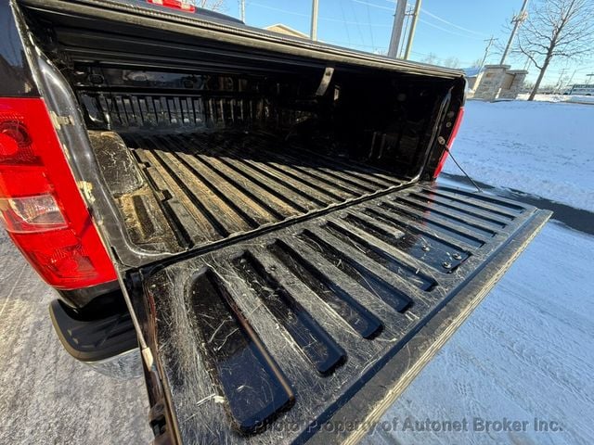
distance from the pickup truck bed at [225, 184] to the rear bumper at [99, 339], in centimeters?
They're about 94.1 centimeters apart.

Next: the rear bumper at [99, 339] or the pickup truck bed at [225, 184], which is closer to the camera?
The rear bumper is nearer.

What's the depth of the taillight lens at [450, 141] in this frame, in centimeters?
I'd say 178.5 centimeters.

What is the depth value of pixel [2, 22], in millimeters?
728 millimeters.

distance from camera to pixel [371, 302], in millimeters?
1045 millimeters, roughly.

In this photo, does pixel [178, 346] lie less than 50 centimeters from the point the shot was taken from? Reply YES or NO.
NO

